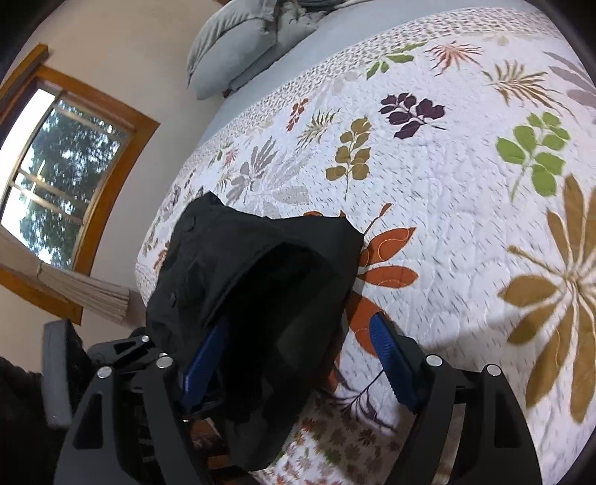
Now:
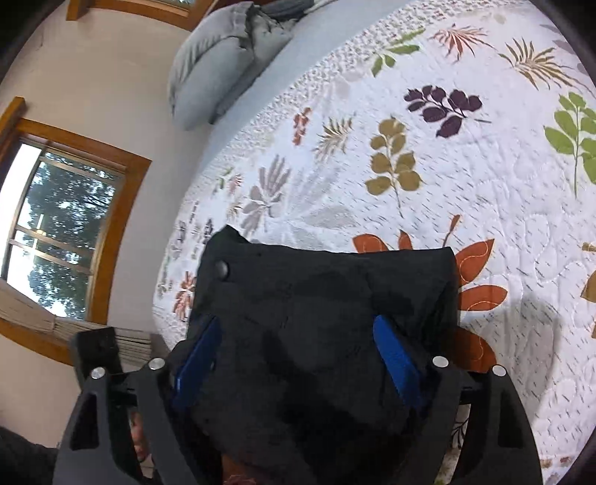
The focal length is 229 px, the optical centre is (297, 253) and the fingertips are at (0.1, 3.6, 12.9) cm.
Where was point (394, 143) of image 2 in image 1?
[358, 139]
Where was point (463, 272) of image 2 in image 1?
[380, 251]
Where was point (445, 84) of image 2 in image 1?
[420, 93]
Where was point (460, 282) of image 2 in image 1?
[374, 259]
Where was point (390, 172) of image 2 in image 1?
[347, 163]
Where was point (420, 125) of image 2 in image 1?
[384, 126]
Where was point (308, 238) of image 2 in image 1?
[272, 210]
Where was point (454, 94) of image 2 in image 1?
[423, 103]
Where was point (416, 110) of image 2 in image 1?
[386, 113]
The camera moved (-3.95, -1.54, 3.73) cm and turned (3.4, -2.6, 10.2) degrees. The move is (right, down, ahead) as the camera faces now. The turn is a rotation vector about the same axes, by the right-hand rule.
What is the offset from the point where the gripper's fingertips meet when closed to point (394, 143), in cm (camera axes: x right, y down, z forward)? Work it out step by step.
Match in image 1: (358, 139)
Lens distortion: too large to triangulate
Depth ~ 19.3 cm
Right of the camera ~ 9.5 cm
Down from the camera ~ -10.8 cm
Offset = (right, down, depth) - fingertips = (9.5, -10.8, 19.3) - (0.1, 3.6, 12.9) = (9.4, -14.4, 6.4) cm
Between the fingers? no
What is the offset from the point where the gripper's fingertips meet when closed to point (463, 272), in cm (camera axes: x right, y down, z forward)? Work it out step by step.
Match in image 1: (380, 251)
Lens distortion: too large to triangulate
Depth ~ 11.8 cm
Right of the camera ~ 10.5 cm
Down from the camera ~ 1.2 cm
Offset = (right, down, depth) - fingertips = (10.5, 1.2, 11.8) - (0.1, 3.6, 12.9) = (10.4, -2.4, -1.1) cm
Between the fingers? no
